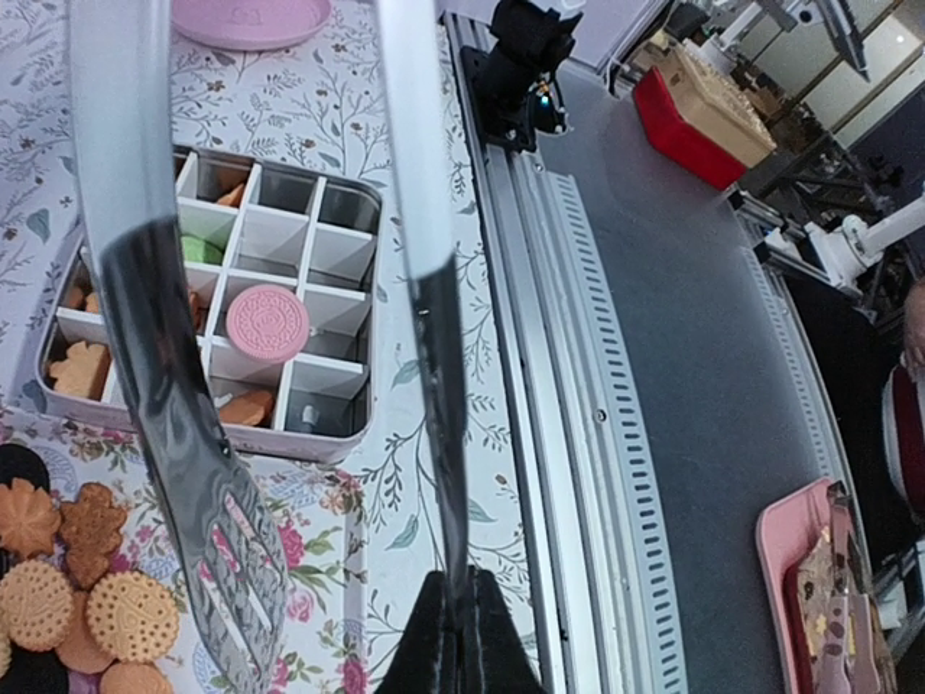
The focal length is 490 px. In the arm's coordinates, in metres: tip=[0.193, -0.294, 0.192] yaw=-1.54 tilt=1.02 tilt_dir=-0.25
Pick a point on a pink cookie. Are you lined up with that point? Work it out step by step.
Pink cookie: at (268, 321)
Spot straight below the gripper: (319, 587)
Gap right in the image ≈ -0.050 m
Gap up in the image ≈ 0.128 m
Image right, in the arm's axes = (cos(yaw), sin(yaw)) = (cos(-1.54), sin(-1.54)) = (0.031, -1.000)
Image up, in the arm's axes = (-sin(yaw), cos(yaw)) = (1.000, 0.031)
Move = gap right × image right + gap up × image up = -0.050 × (0.031, -1.000) + 0.128 × (1.000, 0.031) = (0.126, 0.054) m
New position = tip + move = (0.193, -0.294) + (0.126, 0.054) = (0.319, -0.240) m
Length of the move = √(0.126² + 0.054²) = 0.137 m
Lined up (within 0.02 m)? 0.137 ≥ 0.02, so no
